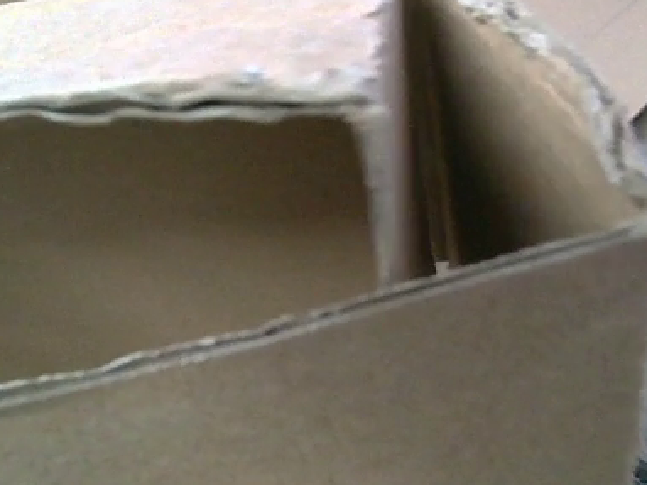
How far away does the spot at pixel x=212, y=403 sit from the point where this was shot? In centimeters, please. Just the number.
5
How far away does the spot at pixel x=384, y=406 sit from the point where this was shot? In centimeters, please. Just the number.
5
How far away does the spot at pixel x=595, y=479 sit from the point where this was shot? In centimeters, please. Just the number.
6
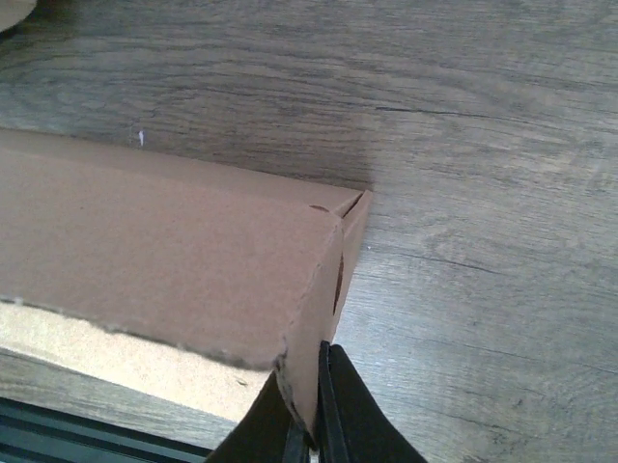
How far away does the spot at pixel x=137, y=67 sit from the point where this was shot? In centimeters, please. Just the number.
30
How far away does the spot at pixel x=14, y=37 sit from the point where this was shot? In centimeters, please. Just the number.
32
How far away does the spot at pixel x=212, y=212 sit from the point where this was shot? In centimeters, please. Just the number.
13
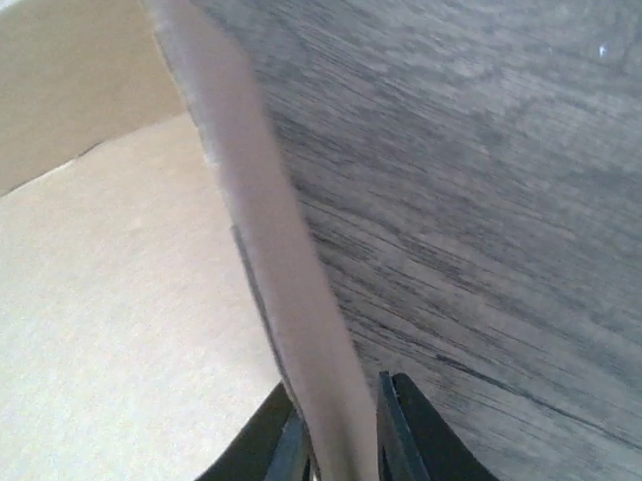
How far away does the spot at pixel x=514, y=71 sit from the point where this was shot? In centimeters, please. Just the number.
15
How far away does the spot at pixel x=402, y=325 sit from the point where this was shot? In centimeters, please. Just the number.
15
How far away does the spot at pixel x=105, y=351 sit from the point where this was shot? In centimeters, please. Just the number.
15
